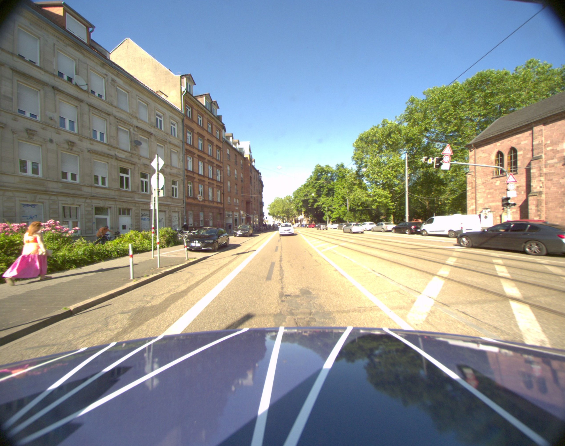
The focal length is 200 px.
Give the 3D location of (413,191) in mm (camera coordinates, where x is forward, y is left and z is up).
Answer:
(40293, -26187, 6214)

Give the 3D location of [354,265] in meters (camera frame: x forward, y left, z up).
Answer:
(7.91, -2.85, -1.67)

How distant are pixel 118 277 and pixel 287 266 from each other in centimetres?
577

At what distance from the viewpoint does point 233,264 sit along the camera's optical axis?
8679 mm

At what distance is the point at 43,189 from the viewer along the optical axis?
41.7 feet

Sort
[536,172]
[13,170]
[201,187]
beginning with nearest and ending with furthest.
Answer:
[13,170] → [536,172] → [201,187]

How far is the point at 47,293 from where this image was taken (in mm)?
4995

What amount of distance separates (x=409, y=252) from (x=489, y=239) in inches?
145

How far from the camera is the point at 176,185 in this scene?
23.5 m

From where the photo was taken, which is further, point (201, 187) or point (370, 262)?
point (201, 187)

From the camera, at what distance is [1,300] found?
4556 mm

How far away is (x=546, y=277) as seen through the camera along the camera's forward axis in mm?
5743

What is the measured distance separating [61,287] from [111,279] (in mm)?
1066

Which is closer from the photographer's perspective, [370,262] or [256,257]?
[370,262]

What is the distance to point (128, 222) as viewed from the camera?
1802 centimetres

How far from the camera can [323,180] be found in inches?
2379

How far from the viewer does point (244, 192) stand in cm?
4170

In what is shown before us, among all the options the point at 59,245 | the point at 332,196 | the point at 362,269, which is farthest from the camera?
the point at 332,196

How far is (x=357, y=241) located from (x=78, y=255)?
55.9 ft

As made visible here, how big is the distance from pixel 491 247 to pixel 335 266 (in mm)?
8531

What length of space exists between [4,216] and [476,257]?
2437 centimetres

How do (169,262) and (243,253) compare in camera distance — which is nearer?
(169,262)

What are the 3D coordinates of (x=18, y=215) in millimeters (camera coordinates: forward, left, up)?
(11713, 15361, 422)
